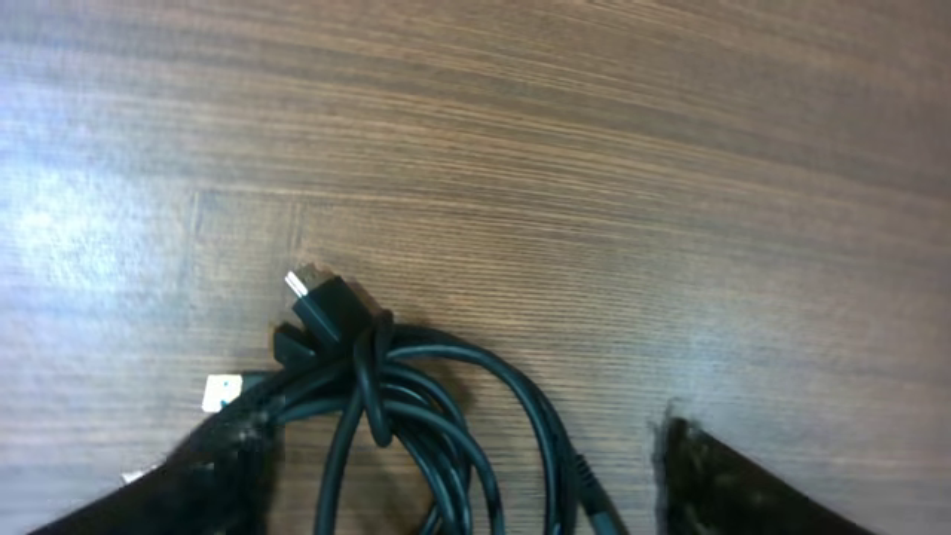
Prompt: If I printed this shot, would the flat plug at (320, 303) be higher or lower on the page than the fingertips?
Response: Higher

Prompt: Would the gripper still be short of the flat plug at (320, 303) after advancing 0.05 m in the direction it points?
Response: Yes

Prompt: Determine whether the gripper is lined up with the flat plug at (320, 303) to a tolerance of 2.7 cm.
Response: No

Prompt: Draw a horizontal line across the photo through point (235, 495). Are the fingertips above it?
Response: Yes

